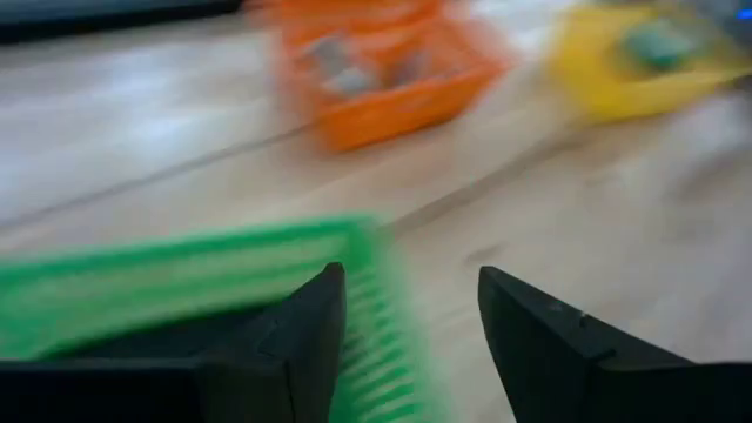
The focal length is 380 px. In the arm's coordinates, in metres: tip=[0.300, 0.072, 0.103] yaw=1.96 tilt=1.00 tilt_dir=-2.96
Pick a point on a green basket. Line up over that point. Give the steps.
Green basket: at (76, 299)
Where the gripper would land: (341, 365)
Error right in the picture ≈ -0.111 m
Error up in the picture ≈ 0.010 m
Picture right, in the arm's axes = (cos(yaw), sin(yaw)) = (cos(1.96), sin(1.96)) = (-0.379, 0.925)
Picture up, in the arm's axes = (-sin(yaw), cos(yaw)) = (-0.925, -0.379)
Move = error right · picture right + error up · picture up = -0.111 · (-0.379, 0.925) + 0.010 · (-0.925, -0.379) = (0.033, -0.106) m
New position = tip + move = (0.300, 0.072) + (0.033, -0.106) = (0.333, -0.034) m
Distance to move = √(0.033² + (-0.106)²) = 0.111 m
Lined up before moving (within 0.02 m)? 0.111 ≥ 0.02, so no
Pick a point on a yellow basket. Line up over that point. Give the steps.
Yellow basket: at (617, 95)
Where the gripper would land: (341, 365)
Error right in the picture ≈ 0.219 m
Error up in the picture ≈ 0.226 m
Picture right, in the arm's axes = (cos(yaw), sin(yaw)) = (cos(1.96), sin(1.96)) = (-0.379, 0.925)
Picture up, in the arm's axes = (-sin(yaw), cos(yaw)) = (-0.925, -0.379)
Move = error right · picture right + error up · picture up = 0.219 · (-0.379, 0.925) + 0.226 · (-0.925, -0.379) = (-0.292, 0.117) m
New position = tip + move = (0.300, 0.072) + (-0.292, 0.117) = (0.008, 0.189) m
Distance to move = √((-0.292)² + 0.117²) = 0.315 m
Lined up before moving (within 0.02 m)? 0.315 ≥ 0.02, so no
